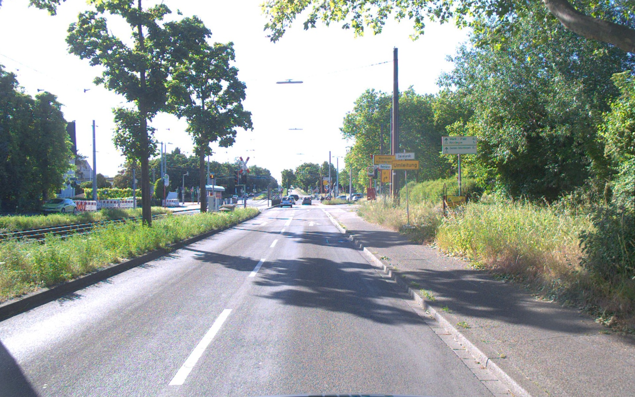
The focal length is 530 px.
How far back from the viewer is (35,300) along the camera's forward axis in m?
7.47

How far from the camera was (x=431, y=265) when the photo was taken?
11.4 meters

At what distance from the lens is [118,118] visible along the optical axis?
56.5ft

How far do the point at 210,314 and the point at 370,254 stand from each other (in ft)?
26.4

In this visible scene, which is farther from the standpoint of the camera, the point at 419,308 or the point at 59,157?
the point at 59,157

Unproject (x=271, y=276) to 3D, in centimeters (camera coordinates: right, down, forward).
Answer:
(-102, 154, 1063)

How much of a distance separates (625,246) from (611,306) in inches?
30.1

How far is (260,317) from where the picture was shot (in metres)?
7.08

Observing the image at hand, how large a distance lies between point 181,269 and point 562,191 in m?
16.7

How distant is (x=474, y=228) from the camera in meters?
11.9

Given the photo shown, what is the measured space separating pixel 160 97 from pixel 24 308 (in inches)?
459

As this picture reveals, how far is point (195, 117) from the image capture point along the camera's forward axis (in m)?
28.1

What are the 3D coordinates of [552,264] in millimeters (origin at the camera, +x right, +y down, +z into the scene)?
(3461, 989, 8031)

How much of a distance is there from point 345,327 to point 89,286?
5144 millimetres

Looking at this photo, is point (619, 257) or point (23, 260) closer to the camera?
point (619, 257)

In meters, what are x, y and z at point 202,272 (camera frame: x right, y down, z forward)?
(-2.46, 1.51, 10.94)

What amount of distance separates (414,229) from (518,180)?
10.5m

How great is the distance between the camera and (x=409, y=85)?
79.7 metres

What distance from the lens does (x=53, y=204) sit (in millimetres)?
45406

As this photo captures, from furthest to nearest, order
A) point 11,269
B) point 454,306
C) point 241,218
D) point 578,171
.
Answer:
point 241,218, point 578,171, point 11,269, point 454,306

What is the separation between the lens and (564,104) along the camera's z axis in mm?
20752

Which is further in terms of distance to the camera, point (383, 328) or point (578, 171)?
point (578, 171)

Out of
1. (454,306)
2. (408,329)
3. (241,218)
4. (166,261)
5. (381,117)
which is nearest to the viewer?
(408,329)
